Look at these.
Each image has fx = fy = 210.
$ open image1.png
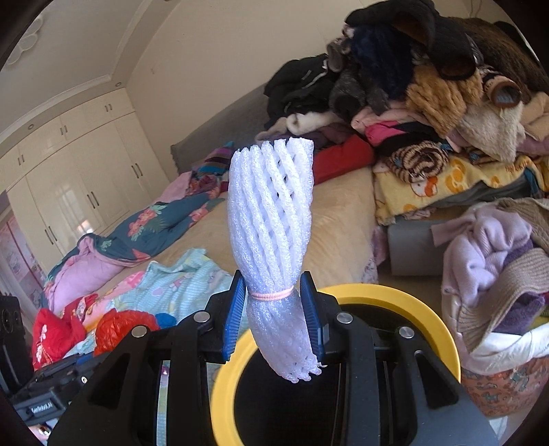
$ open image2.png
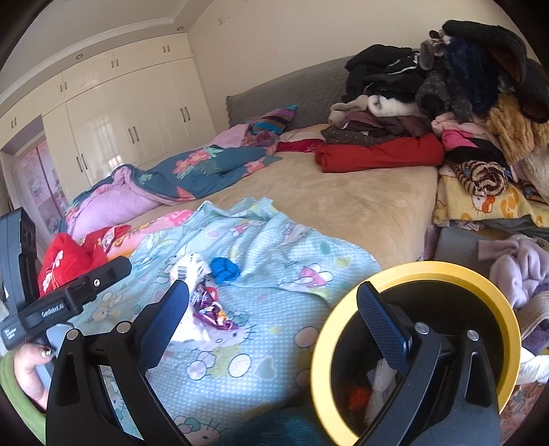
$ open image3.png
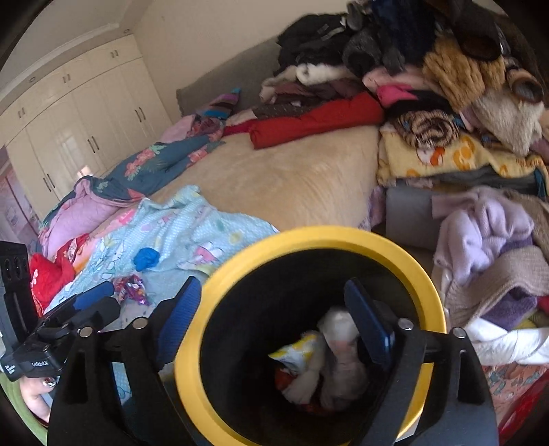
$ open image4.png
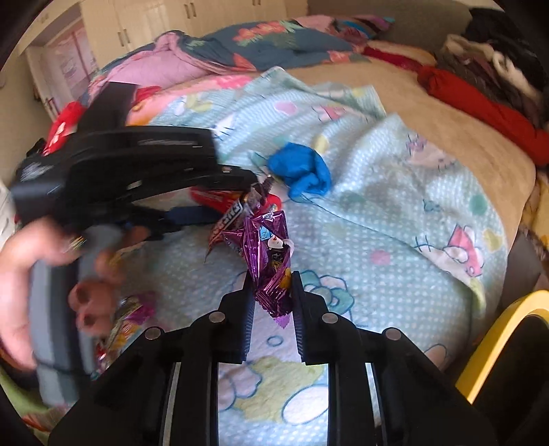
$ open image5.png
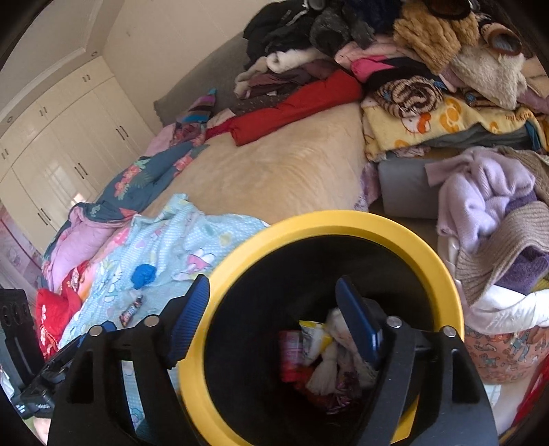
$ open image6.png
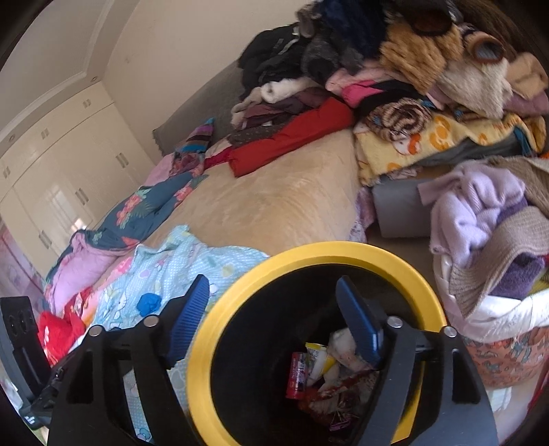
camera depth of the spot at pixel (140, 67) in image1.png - 182.4 cm.
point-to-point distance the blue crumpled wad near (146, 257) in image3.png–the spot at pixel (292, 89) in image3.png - 78.8 cm.
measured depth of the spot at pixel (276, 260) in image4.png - 11.2 cm.
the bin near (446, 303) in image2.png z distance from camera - 21.5 cm.
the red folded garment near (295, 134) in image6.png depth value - 68.3 cm.
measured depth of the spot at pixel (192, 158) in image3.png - 101.6 cm.
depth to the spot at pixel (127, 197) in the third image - 88.8 cm.
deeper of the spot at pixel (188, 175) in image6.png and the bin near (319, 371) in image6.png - The spot at pixel (188, 175) in image6.png.
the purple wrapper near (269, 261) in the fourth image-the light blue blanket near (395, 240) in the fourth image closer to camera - The purple wrapper.
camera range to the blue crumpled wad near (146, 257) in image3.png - 37.6 cm.
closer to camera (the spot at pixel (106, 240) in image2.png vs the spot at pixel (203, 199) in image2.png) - The spot at pixel (106, 240) in image2.png.
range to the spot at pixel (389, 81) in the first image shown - 45.2 cm.
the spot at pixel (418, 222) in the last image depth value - 57.2 cm.
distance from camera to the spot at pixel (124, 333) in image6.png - 6.6 cm.
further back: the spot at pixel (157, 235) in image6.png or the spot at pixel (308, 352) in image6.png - The spot at pixel (157, 235) in image6.png.
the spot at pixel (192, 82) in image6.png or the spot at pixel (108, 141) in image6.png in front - The spot at pixel (192, 82) in image6.png.
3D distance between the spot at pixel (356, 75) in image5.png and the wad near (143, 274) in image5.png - 82.6 cm.
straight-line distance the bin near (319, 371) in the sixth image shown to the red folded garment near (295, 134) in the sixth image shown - 69.0 cm.
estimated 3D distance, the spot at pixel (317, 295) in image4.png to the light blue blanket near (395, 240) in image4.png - 9.9 cm.
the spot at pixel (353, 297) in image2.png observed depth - 24.4 cm.
